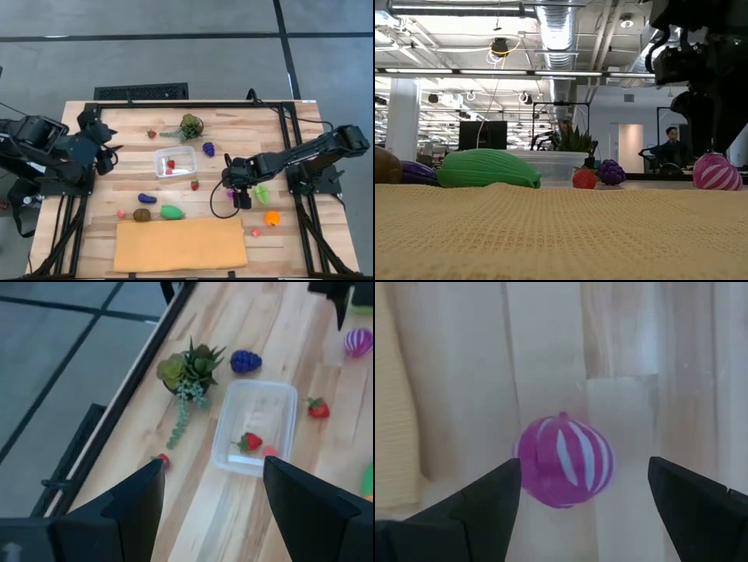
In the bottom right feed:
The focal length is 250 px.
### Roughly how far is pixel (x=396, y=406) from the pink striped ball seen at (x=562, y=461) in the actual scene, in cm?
10.9 cm

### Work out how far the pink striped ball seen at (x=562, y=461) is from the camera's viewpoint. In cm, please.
11.1 cm

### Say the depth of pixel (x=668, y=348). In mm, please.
152 mm

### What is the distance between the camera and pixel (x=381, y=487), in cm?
15.0 cm

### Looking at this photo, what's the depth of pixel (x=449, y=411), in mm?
162 mm

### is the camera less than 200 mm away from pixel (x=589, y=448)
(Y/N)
Y

